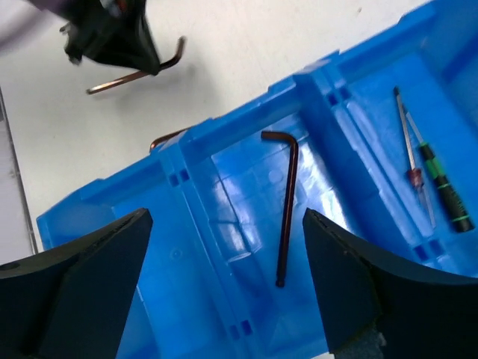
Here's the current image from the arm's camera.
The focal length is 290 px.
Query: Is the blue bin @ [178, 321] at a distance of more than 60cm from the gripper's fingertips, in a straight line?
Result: No.
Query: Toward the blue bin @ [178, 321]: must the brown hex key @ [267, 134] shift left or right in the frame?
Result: Left.
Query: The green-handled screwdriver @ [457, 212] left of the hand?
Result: No.
